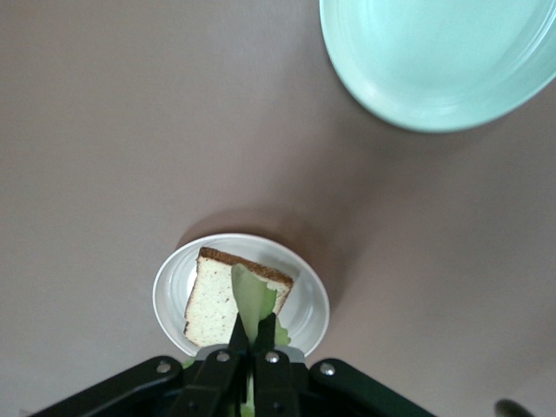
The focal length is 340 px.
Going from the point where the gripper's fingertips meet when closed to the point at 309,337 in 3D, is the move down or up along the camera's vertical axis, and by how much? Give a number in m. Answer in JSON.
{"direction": "down", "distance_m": 0.090}

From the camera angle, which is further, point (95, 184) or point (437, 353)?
point (437, 353)

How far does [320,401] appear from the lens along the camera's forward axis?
0.106 metres

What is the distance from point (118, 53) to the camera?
29.3cm

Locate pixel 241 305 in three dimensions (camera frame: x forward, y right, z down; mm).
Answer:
(138, -16, 39)

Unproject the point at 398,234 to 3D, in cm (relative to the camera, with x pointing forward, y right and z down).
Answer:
(34.8, 12.2, 2.6)

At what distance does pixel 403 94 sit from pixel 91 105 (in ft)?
0.928

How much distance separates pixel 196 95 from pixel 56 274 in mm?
286

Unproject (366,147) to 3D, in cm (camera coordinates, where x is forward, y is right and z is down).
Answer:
(31.1, 8.0, -5.8)

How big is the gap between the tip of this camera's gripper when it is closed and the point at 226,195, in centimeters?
19.9

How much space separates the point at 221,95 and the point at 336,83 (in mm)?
102

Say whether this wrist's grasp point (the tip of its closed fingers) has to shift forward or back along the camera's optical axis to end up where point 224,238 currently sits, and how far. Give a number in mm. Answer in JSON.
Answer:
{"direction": "forward", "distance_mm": 182}

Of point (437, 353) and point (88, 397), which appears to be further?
point (437, 353)

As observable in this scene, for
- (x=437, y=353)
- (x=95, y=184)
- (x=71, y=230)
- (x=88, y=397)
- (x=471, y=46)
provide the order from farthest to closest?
(x=437, y=353) > (x=71, y=230) > (x=95, y=184) > (x=471, y=46) > (x=88, y=397)

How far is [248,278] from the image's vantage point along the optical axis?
14.0 cm

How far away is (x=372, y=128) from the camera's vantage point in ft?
0.995

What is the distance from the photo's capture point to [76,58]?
298 millimetres

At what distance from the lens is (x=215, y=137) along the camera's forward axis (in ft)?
1.046

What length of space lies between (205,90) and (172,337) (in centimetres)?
28.4

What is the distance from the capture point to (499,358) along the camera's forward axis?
16.11 inches

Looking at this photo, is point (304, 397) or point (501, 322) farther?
point (501, 322)

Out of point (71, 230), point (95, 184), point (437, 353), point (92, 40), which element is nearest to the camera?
point (92, 40)

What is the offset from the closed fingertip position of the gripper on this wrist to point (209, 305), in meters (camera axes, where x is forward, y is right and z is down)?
(0.219, -0.069, 0.049)

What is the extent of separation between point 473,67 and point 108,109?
32.3cm

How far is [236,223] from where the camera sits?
1.170ft

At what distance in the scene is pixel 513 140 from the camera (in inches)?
11.76

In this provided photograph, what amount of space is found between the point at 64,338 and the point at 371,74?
497mm
